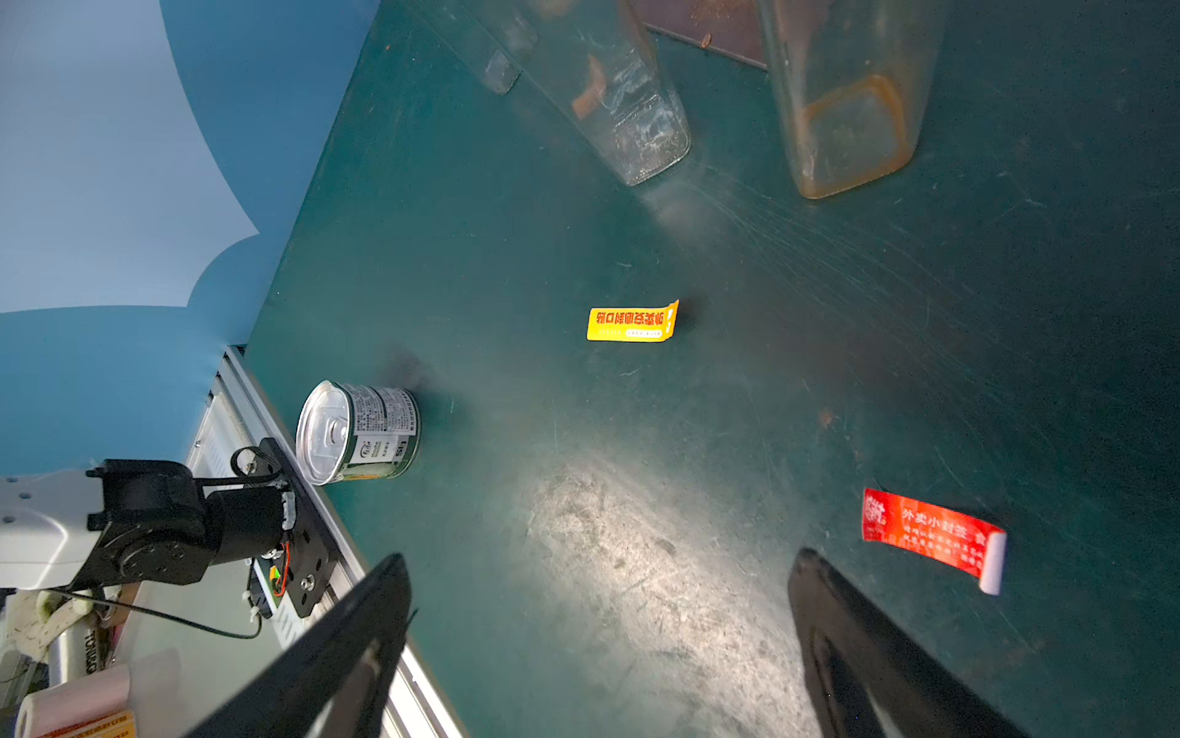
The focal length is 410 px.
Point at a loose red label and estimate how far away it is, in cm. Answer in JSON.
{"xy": [931, 535], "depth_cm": 18.0}
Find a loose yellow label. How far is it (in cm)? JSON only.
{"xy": [631, 322], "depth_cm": 27.4}
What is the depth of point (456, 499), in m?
0.334
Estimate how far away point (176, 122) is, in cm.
50.6
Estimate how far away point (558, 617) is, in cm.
27.0
